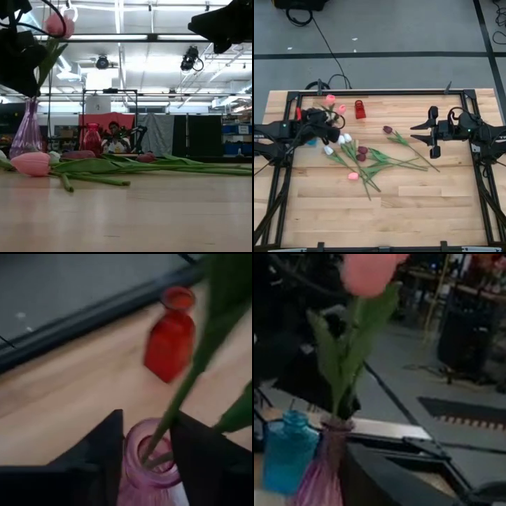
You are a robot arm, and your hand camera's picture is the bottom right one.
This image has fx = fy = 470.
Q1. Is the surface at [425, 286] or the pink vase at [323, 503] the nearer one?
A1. The pink vase at [323, 503]

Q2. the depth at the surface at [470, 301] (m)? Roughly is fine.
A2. About 5.07 meters

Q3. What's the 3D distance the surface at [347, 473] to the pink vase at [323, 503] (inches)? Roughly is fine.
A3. About 16 inches

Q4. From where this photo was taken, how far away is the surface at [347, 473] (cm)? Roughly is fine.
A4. About 11 centimeters

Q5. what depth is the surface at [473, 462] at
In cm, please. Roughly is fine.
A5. About 297 centimeters

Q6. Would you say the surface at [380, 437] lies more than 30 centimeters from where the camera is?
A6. Yes

